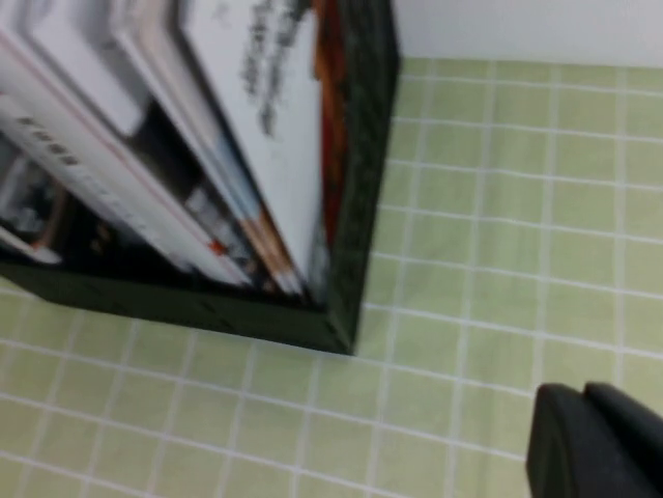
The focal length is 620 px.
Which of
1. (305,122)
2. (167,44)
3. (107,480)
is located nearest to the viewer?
(167,44)

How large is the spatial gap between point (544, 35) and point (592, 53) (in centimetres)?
4.4

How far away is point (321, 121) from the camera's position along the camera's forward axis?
1.183 ft

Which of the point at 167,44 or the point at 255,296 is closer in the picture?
the point at 167,44

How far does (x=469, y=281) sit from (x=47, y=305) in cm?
33.4

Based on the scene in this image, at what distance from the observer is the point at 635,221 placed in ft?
1.502

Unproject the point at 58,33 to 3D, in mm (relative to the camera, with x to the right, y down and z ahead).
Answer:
(-89, -75, 211)

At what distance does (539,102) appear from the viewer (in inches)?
20.19

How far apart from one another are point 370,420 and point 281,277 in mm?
134

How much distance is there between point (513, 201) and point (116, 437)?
0.341 metres

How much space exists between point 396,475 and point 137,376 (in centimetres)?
20.2

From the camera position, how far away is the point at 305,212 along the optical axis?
1.163 ft

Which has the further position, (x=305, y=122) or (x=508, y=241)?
(x=508, y=241)

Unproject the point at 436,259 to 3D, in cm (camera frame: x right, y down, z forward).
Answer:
(8.5, 0.3, 46.9)

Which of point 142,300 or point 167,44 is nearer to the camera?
point 167,44

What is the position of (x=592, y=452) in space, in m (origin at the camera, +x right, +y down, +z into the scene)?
(0.037, 0.027, 0.087)

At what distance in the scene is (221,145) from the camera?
0.254 metres

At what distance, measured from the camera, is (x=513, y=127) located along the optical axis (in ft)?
1.664

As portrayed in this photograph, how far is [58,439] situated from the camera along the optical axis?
0.460 m

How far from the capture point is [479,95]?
20.64 inches

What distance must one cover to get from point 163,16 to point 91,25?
0.035 m

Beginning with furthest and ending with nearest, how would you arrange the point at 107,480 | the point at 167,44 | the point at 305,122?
the point at 107,480, the point at 305,122, the point at 167,44

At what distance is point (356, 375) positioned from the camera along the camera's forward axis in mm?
441
